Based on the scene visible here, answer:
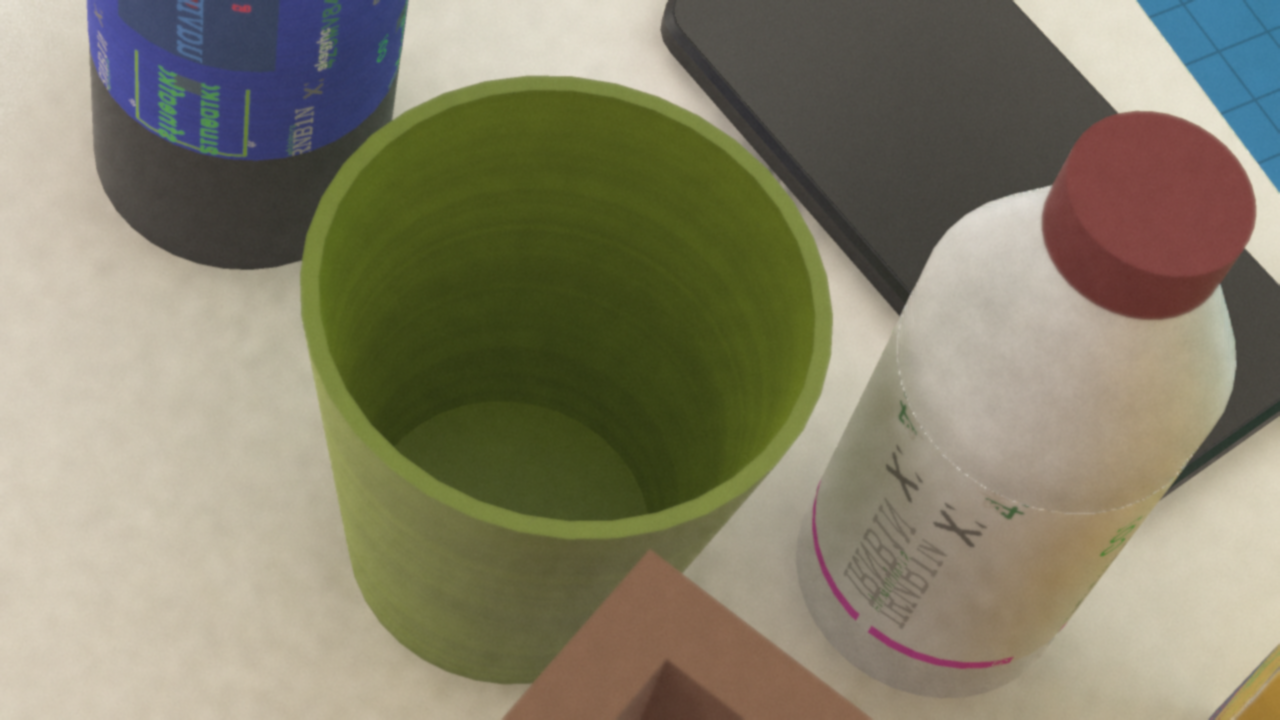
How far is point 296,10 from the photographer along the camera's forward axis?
1.457 feet

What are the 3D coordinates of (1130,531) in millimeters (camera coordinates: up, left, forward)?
(-30, -85, 444)

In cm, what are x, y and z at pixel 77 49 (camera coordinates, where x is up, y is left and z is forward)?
(6.5, 11.7, 53.6)

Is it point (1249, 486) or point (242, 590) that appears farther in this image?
point (1249, 486)

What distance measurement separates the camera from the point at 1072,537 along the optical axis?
1.420 feet

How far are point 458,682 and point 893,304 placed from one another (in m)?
0.125

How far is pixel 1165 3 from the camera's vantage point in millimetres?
1522

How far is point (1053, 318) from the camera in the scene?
0.401m

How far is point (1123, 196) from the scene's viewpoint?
388mm

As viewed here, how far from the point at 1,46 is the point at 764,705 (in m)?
0.258

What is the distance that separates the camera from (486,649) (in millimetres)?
460

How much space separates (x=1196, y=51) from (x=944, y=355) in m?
1.141

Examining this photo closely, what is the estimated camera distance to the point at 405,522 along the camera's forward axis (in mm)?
416

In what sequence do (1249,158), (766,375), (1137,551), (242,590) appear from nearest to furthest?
(766,375) < (242,590) < (1137,551) < (1249,158)

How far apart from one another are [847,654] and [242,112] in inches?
6.05

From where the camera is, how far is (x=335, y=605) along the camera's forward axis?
48.4cm
